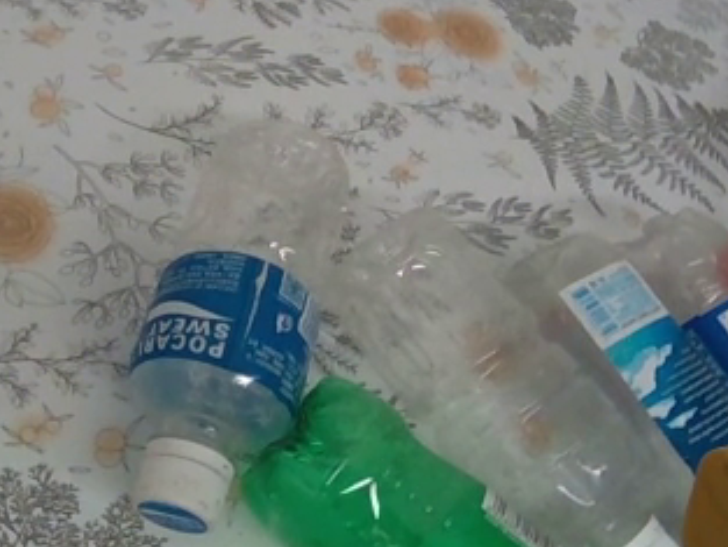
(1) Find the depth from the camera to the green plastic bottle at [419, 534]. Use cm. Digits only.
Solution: 32
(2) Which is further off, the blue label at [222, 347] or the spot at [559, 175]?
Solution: spot at [559, 175]
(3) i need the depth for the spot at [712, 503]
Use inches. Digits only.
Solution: 4
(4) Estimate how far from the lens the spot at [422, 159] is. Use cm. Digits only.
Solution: 48
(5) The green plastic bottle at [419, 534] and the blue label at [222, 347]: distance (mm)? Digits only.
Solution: 88
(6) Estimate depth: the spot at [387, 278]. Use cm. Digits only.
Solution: 37
